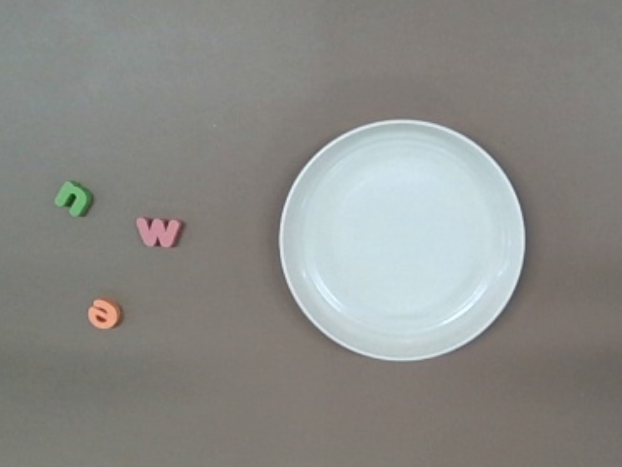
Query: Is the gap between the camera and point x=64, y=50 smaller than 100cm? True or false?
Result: True
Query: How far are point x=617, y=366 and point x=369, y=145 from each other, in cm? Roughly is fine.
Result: 29cm
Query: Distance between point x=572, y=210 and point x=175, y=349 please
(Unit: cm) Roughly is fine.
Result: 37cm
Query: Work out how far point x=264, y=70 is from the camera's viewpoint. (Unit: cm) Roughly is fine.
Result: 54cm
